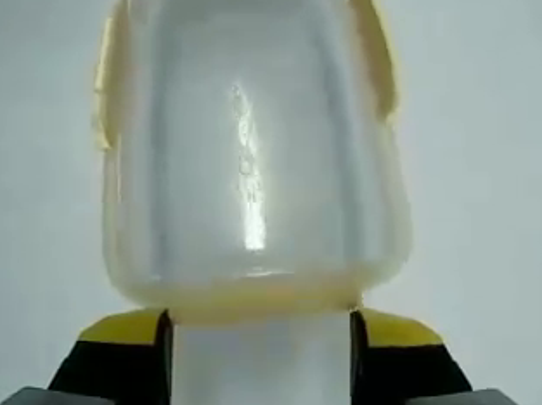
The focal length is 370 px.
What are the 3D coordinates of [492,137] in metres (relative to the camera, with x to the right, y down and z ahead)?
(0.147, -0.038, 0.208)

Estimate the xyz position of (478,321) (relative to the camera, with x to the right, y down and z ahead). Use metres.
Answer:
(0.122, 0.074, 0.185)

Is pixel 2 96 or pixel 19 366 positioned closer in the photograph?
pixel 19 366

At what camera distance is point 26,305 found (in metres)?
0.18

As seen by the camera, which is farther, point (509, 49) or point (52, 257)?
point (509, 49)

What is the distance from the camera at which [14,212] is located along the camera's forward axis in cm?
19.0

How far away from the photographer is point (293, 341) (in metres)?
0.18

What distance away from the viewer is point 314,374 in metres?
0.18

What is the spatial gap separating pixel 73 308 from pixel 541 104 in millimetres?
342

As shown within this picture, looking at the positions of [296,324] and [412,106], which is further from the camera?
[412,106]

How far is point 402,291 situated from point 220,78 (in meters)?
0.15

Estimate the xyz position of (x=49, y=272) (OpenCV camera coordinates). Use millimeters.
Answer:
(-128, 45, 184)

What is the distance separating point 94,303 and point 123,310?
0.71 inches

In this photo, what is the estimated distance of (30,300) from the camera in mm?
180

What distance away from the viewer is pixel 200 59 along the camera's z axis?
0.20 metres

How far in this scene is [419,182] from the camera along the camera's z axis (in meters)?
0.20

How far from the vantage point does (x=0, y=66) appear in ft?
0.69

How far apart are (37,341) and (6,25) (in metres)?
0.25

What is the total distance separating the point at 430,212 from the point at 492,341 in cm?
9.3

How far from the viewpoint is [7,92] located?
0.675ft

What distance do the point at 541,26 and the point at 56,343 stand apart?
43.6 cm
